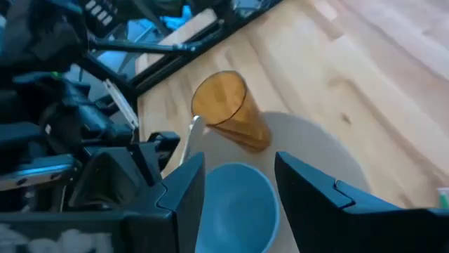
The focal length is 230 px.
**Which side of the jaws is the amber cup at (223, 102) on in the picture, left or right?**
Left.

**Does the distance from the fingertips to the blue bowl at (239, 224), in a straight line, come to more than 100 millimeters?**
Yep.

**In this photo, which way must the amber cup at (223, 102) travel vertically to reach the blue bowl at (239, 224): up or down?**
Down.

